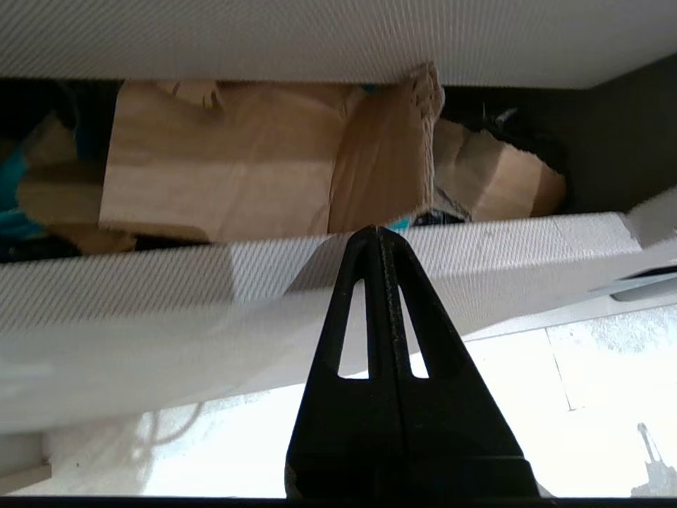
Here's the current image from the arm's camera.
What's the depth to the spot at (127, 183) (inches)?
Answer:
5.8 inches.
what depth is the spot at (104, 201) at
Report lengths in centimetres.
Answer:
14.4 centimetres.
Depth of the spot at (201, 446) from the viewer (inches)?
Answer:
23.5 inches.
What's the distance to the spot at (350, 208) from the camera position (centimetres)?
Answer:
15.9 centimetres.
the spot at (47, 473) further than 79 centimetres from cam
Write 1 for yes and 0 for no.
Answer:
0
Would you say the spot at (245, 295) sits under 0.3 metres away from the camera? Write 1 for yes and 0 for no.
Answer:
1
